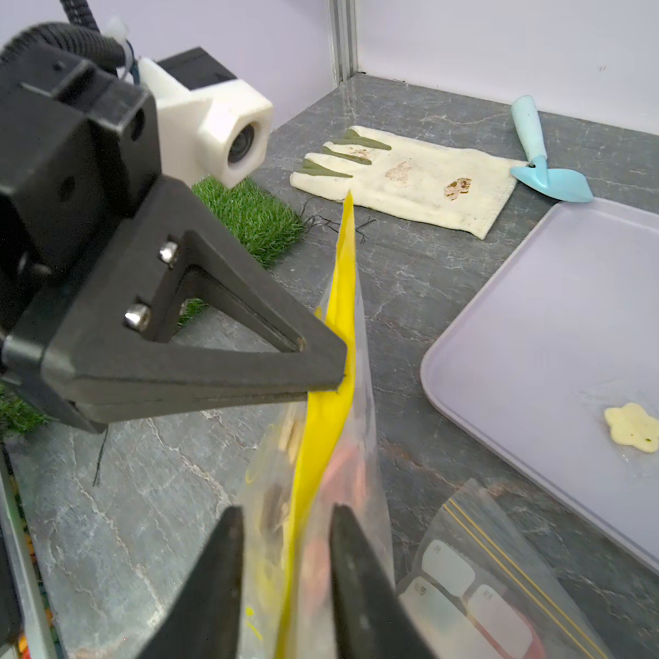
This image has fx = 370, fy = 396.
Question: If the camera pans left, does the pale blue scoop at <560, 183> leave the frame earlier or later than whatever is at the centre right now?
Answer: earlier

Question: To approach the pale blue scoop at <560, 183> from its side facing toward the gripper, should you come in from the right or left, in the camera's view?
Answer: left

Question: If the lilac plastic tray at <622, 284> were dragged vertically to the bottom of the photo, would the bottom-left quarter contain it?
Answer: no

